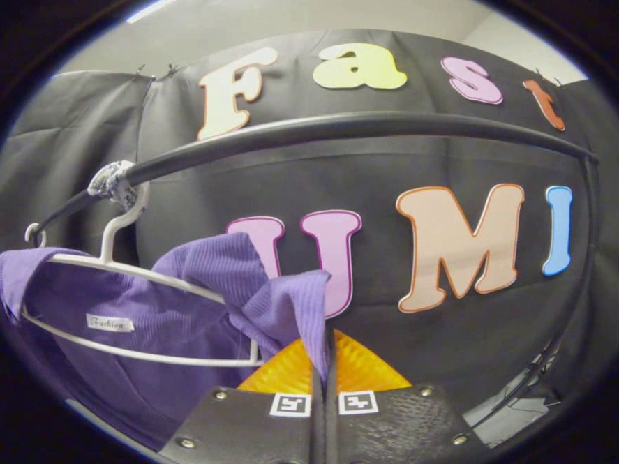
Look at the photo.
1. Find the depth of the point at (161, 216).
0.514 metres.
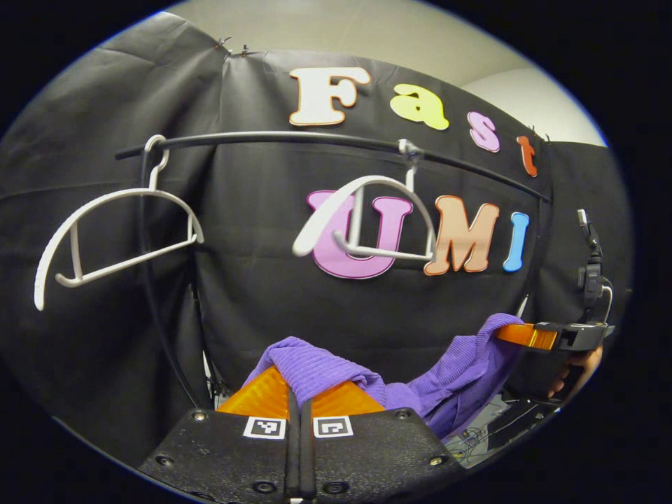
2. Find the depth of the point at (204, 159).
0.468 metres.
